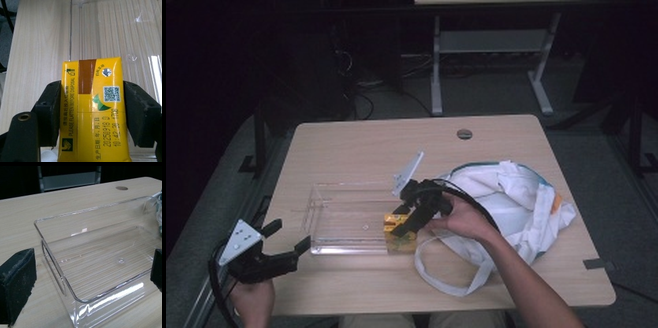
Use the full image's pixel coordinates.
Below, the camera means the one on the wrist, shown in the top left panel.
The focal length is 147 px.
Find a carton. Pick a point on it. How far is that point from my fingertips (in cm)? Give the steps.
Where the fingertips would meet: at (88, 89), depth ≈ 11.2 cm
Carton: at (92, 111), depth ≈ 7.1 cm
Forward = object depth − fingertip depth = 7.1 − 11.2 = -4.1 cm
Right of the fingertips ≈ -0.1 cm
Down from the fingertips ≈ 0.8 cm
Total distance = √(forward² + right² + down²) = √((-4.1)² + (-0.1)² + 0.8²) = 4.2 cm
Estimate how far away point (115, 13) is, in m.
0.26
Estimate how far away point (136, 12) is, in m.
0.25
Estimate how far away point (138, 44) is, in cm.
22.6
